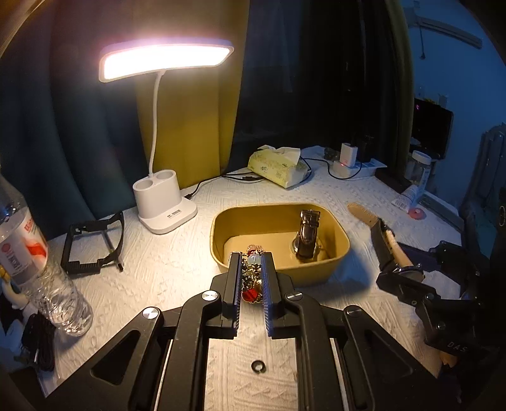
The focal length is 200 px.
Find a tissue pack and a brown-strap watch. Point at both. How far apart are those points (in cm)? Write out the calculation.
Tissue pack: at (277, 165), depth ~ 41.9 cm
Brown-strap watch: at (306, 235), depth ~ 21.9 cm
Offset in the image plane ~ 12.5 cm
Depth offset = 41.9 - 21.9 = 20.0 cm
Distance = sqrt(offset in the image plane**2 + depth offset**2) = sqrt(12.5**2 + 20.0**2) = 23.6 cm
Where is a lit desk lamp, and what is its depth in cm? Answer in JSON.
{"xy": [164, 202], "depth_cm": 33.5}
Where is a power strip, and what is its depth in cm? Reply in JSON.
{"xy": [356, 166], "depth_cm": 48.3}
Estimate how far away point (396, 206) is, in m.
0.361
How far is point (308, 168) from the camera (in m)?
0.531
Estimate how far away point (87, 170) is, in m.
0.272
